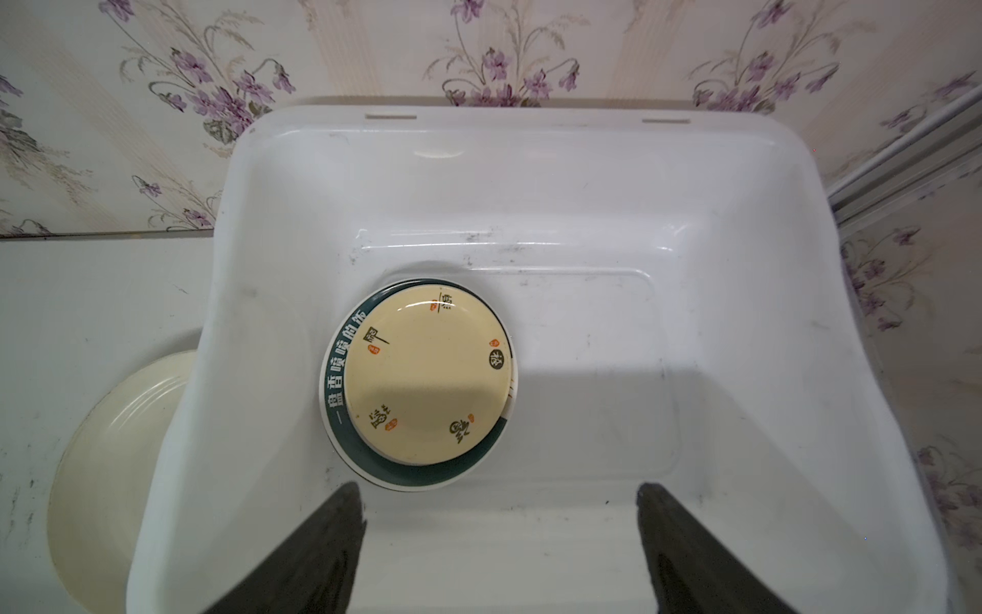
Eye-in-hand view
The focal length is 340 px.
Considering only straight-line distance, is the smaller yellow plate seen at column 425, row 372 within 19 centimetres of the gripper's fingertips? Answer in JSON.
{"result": false}

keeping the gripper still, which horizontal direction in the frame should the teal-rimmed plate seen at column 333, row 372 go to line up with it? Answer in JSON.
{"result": "right"}

